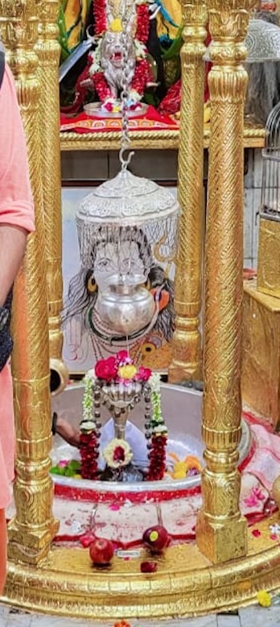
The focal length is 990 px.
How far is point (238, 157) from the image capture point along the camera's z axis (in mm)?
2853

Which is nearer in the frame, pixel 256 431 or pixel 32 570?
pixel 32 570

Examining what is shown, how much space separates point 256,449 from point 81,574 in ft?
3.39

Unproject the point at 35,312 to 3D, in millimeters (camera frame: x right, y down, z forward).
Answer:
(-309, -4, 2928)

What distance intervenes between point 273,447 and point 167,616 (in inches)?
39.7

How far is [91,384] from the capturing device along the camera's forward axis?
12.0 ft

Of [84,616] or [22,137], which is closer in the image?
[22,137]

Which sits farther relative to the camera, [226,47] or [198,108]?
[198,108]

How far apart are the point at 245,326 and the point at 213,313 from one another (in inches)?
50.0

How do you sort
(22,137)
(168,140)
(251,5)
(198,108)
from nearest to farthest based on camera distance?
(22,137) < (251,5) < (198,108) < (168,140)

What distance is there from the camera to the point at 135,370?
346cm

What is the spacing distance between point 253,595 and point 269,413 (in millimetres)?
1109

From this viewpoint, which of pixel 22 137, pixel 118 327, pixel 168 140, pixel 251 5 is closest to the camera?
pixel 22 137

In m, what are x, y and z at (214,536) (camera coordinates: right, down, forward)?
(0.22, 0.67, 3.07)

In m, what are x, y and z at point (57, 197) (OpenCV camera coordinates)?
(-0.34, -0.49, 4.10)

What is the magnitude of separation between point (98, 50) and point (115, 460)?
2632 millimetres

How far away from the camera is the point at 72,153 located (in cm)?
603

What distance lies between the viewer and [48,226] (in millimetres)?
4034

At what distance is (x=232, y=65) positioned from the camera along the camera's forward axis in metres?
2.78

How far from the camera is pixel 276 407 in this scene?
4059 millimetres

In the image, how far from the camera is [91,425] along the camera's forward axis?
357cm

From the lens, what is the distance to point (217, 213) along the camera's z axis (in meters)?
2.87

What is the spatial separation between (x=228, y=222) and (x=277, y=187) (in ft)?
6.29
